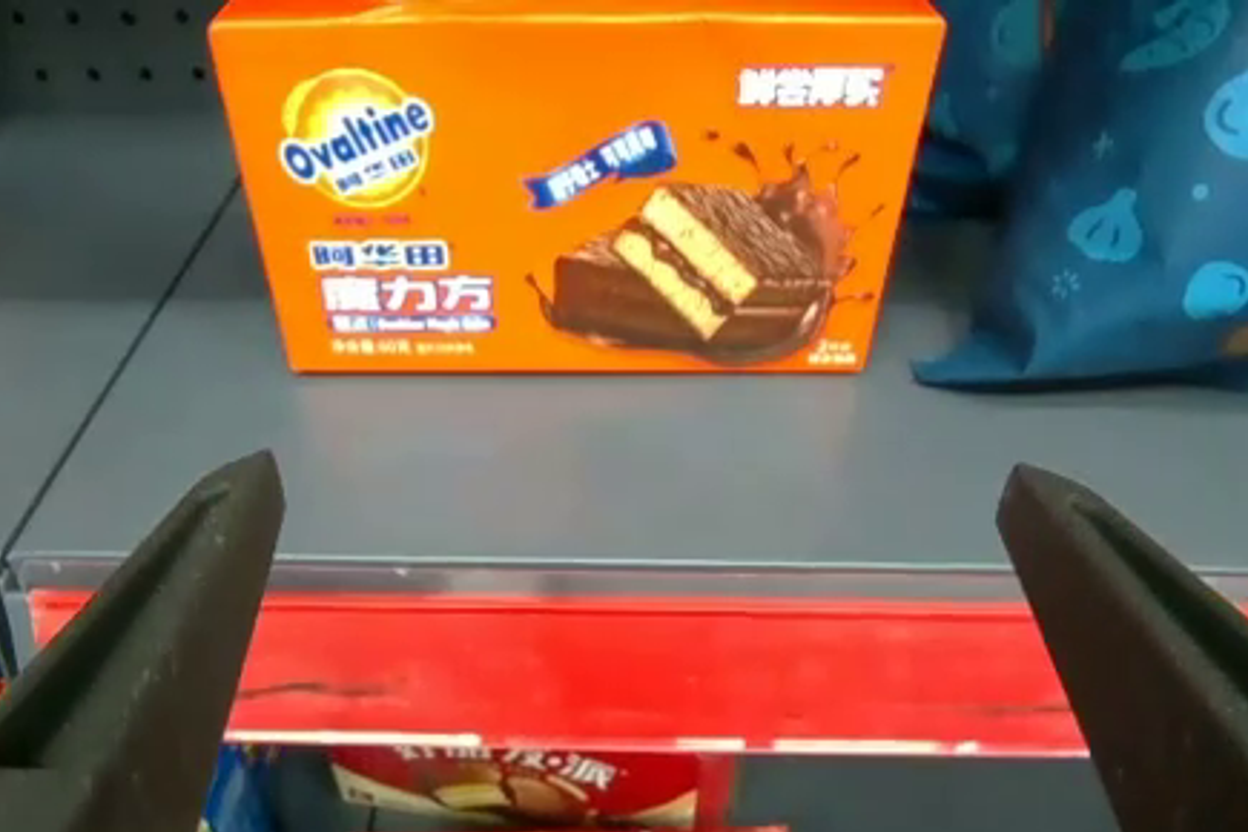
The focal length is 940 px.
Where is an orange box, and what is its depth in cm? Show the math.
Position in the image: (575, 185)
Opposite edges: (245, 186), (905, 186)
Apparent size = 905 - 245 = 660 px
Physical size: about 17.7 cm
Distance = focal length * physical size / apparent size = 940 * 17.7 / 660 = 25.2 cm
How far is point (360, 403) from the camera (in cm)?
28.4
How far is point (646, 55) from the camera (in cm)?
22.7
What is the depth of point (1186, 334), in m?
0.259
